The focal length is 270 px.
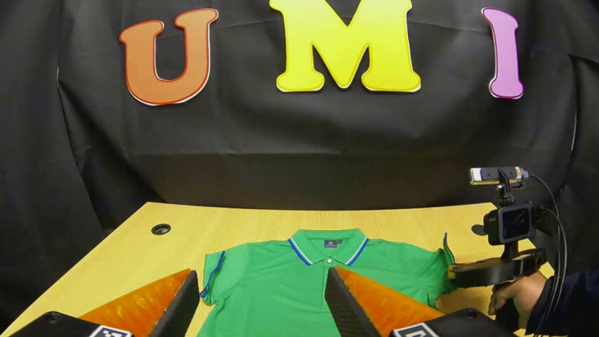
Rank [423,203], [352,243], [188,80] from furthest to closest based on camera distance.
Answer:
[423,203] → [188,80] → [352,243]

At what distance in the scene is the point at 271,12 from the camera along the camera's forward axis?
53.0 centimetres

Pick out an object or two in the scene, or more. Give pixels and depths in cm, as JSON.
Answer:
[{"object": "green polo shirt", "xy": [269, 336], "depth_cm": 30.2}]

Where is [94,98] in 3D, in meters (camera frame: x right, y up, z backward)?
(-0.592, 0.241, -0.565)

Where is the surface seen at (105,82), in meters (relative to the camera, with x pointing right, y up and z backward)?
(-0.557, 0.294, -0.572)

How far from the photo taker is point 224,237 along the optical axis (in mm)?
564

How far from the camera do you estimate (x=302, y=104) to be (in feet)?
1.935

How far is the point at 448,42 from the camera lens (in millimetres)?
507

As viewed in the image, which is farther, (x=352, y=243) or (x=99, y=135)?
(x=99, y=135)

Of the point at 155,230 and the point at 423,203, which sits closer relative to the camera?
the point at 155,230

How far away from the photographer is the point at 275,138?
24.37 inches

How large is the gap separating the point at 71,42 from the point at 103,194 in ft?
1.982

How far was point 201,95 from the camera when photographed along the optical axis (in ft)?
1.970

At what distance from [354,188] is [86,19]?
1.018 meters

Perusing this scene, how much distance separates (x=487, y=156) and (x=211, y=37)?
811 mm

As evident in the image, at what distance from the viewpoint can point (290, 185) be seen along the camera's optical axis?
2.170 feet

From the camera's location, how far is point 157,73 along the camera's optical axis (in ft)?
1.924

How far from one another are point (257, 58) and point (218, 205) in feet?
1.506
